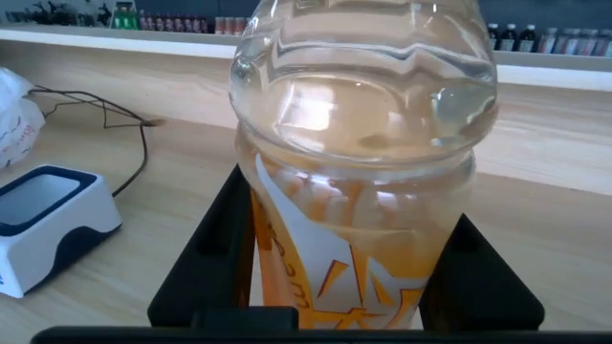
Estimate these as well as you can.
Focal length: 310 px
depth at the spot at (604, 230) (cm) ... 36.4
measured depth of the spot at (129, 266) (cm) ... 31.9
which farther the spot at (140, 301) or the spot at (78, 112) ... spot at (78, 112)
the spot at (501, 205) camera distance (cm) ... 40.6
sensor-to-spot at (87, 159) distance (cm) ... 52.5
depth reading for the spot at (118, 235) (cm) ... 35.9
